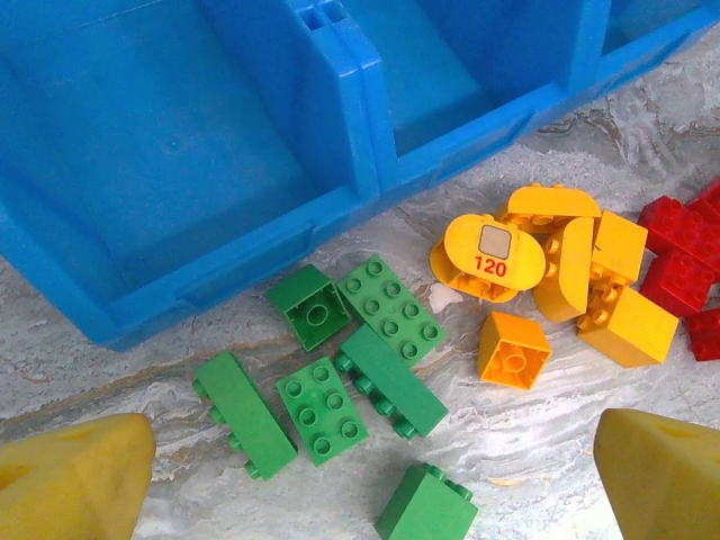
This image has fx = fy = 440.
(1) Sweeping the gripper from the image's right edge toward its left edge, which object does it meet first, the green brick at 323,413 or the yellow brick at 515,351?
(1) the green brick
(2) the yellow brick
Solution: 2
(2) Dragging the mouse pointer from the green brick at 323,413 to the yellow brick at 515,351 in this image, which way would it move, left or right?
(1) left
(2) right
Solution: 2
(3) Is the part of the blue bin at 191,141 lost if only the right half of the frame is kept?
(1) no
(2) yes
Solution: 2
